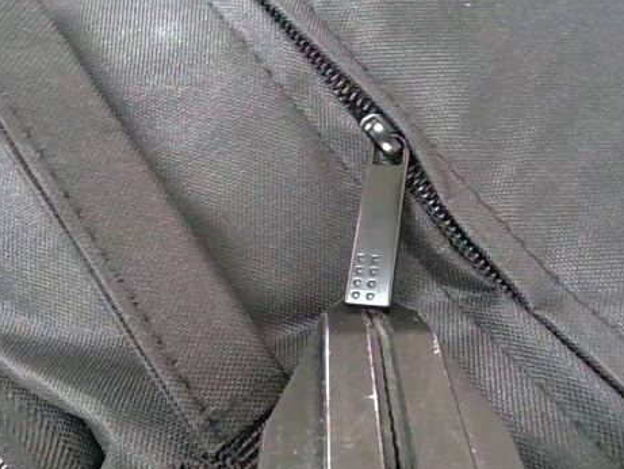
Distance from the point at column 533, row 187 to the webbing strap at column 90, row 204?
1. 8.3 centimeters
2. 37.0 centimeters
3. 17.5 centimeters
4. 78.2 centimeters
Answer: 1
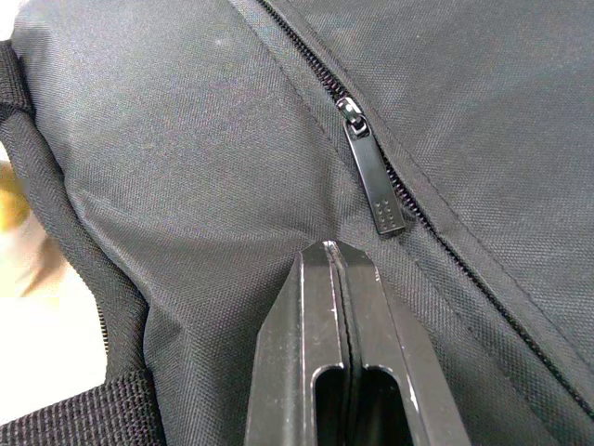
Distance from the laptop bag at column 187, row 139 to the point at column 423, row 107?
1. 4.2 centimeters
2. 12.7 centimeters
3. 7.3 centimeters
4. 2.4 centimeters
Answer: 3
